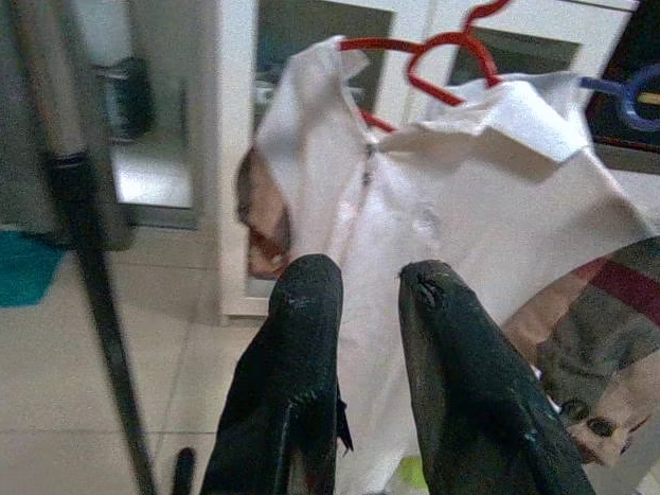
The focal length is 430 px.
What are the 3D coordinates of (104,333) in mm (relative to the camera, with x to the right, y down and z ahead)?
(-188, 72, 364)

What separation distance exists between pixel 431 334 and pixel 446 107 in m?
0.270

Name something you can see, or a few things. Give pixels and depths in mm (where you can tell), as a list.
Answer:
- striped beige garment (598, 353): 256 mm
- blue hook (629, 93)
- red hanger (448, 39)

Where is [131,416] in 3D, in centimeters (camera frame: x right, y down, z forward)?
(-19.3, 16.5, 42.4)

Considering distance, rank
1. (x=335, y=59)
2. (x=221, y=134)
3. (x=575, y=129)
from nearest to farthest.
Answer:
1. (x=575, y=129)
2. (x=335, y=59)
3. (x=221, y=134)

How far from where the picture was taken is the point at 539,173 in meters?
0.263

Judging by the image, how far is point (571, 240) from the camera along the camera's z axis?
263 millimetres

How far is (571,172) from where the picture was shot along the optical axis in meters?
0.252

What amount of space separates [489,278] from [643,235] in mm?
98

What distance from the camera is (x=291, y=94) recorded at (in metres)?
0.399

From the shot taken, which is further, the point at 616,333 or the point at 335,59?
the point at 335,59

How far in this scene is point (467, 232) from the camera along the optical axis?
309 mm

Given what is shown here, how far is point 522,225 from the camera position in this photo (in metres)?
0.282

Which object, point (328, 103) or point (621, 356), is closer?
point (621, 356)

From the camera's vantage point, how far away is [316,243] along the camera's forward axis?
43.2 centimetres

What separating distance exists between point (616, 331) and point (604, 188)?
84 mm

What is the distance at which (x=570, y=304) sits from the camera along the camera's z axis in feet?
0.890

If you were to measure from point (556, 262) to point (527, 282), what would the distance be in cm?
2.5
